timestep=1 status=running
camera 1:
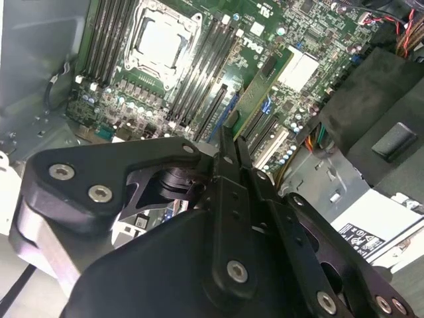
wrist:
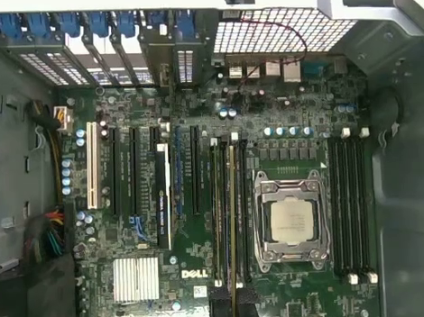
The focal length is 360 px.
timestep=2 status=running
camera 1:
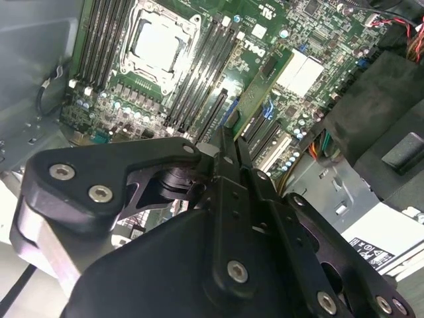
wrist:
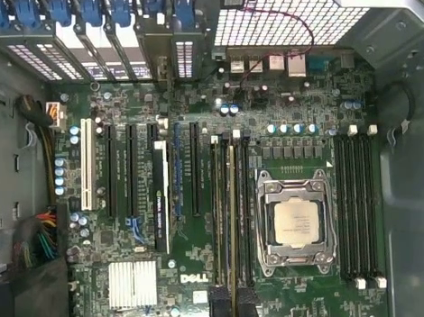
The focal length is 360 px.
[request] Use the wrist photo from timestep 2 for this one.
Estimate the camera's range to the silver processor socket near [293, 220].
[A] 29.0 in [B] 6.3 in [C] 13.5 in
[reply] C
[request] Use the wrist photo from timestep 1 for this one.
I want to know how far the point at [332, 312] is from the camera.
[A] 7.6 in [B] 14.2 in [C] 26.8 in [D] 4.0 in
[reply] B
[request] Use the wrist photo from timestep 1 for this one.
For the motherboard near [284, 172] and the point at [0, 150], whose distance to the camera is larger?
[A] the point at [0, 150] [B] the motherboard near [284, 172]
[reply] B
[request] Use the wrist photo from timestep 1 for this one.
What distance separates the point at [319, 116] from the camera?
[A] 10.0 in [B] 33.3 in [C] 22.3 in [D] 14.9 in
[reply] D
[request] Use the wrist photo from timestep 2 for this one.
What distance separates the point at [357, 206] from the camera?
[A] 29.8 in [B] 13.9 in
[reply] B
